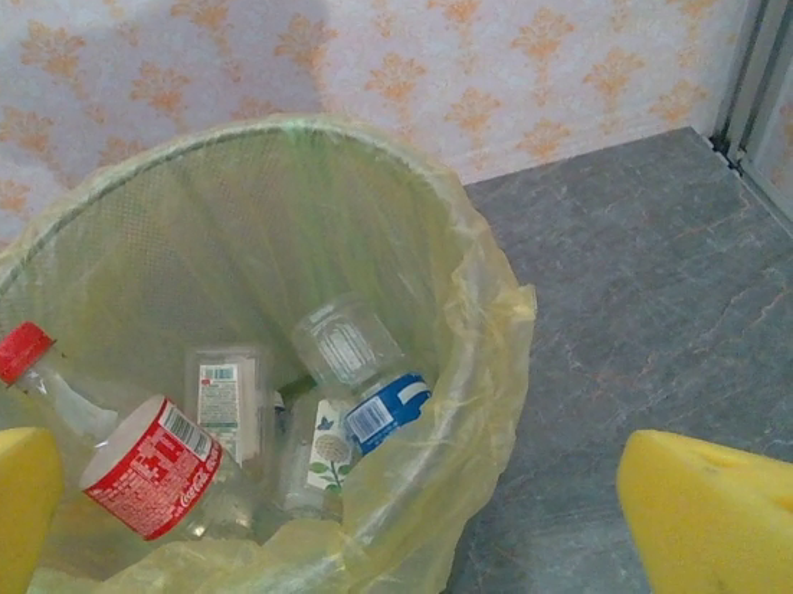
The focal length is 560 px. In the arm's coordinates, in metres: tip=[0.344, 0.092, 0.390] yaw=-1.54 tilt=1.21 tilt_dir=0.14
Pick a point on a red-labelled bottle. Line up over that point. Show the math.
Red-labelled bottle: at (146, 465)
Where the gripper would land: below the picture
Offset right in the picture ≈ -0.148 m
Offset up in the picture ≈ 0.073 m
Picture right, in the arm's axes = (cos(yaw), sin(yaw)) = (cos(-1.54), sin(-1.54)) = (0.031, -1.000)
Picture up, in the arm's axes = (-sin(yaw), cos(yaw)) = (1.000, 0.031)
Move = offset right × picture right + offset up × picture up = -0.148 × (0.031, -1.000) + 0.073 × (1.000, 0.031) = (0.068, 0.150) m
Target = tip + move = (0.344, 0.092) + (0.068, 0.150) = (0.412, 0.242) m
Length of the move = √(0.068² + 0.150²) = 0.165 m
Lined up to begin with (within 0.02 m)? 0.165 ≥ 0.02, so no
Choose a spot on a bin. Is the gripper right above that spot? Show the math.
Bin: at (304, 131)
Where the gripper would land: below the picture
Offset right in the picture ≈ -0.048 m
Offset up in the picture ≈ 0.231 m
Picture right, in the arm's axes = (cos(yaw), sin(yaw)) = (cos(-1.54), sin(-1.54)) = (0.031, -1.000)
Picture up, in the arm's axes = (-sin(yaw), cos(yaw)) = (1.000, 0.031)
Move = offset right × picture right + offset up × picture up = -0.048 × (0.031, -1.000) + 0.231 × (1.000, 0.031) = (0.230, 0.055) m
Target = tip + move = (0.344, 0.092) + (0.230, 0.055) = (0.574, 0.147) m
Length of the move = √(0.230² + 0.055²) = 0.236 m
Lined up (within 0.02 m)? 0.236 ≥ 0.02, so no
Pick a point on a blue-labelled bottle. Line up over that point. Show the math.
Blue-labelled bottle: at (379, 410)
Where the gripper would land: below the picture
Offset right in the picture ≈ -0.045 m
Offset up in the picture ≈ 0.130 m
Picture right, in the arm's axes = (cos(yaw), sin(yaw)) = (cos(-1.54), sin(-1.54)) = (0.031, -1.000)
Picture up, in the arm's axes = (-sin(yaw), cos(yaw)) = (1.000, 0.031)
Move = offset right × picture right + offset up × picture up = -0.045 × (0.031, -1.000) + 0.130 × (1.000, 0.031) = (0.129, 0.049) m
Target = tip + move = (0.344, 0.092) + (0.129, 0.049) = (0.473, 0.141) m
Length of the move = √(0.129² + 0.049²) = 0.138 m
Lined up to begin with (within 0.02 m)? 0.138 ≥ 0.02, so no
